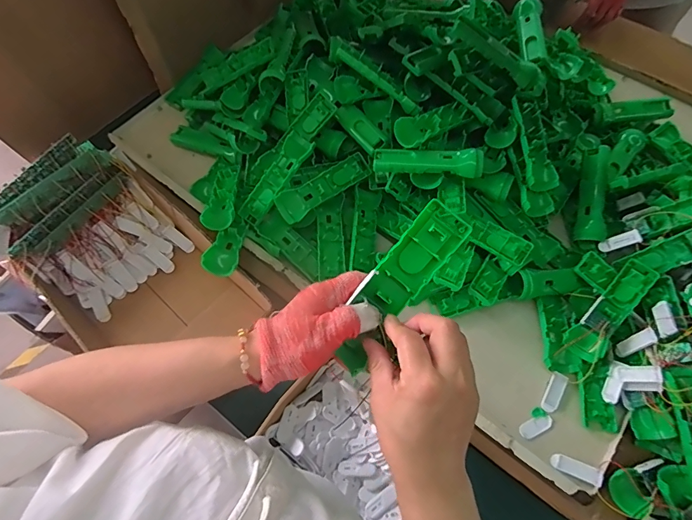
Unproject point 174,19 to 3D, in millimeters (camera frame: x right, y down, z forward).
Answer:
(-297, -417, 691)

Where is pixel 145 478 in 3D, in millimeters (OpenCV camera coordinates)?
(-118, 128, 233)

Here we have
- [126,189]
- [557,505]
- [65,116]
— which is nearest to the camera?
[557,505]

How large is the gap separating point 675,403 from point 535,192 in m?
0.316

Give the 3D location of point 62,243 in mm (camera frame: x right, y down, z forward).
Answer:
(-424, -24, 596)

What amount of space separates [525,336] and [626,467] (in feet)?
0.618

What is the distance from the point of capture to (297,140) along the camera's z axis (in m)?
0.625

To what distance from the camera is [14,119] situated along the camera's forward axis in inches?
32.65

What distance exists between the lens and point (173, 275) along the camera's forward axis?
2.114 ft

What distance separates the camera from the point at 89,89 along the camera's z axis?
871mm

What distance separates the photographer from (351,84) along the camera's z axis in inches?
25.42

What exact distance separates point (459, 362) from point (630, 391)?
1.260 feet

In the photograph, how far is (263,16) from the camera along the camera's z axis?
0.823 metres

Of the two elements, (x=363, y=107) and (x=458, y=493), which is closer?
(x=458, y=493)

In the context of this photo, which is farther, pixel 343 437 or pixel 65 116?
pixel 65 116

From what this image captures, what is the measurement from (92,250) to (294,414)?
1.335ft

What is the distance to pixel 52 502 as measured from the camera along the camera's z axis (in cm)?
19.3

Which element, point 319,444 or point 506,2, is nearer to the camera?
point 319,444

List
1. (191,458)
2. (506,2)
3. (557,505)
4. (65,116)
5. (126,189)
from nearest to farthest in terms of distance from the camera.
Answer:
(191,458) < (557,505) < (126,189) < (506,2) < (65,116)

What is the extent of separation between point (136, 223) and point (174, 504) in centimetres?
53.3

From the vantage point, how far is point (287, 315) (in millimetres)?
321

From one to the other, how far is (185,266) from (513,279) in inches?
20.44

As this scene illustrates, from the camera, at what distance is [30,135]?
86.5 centimetres
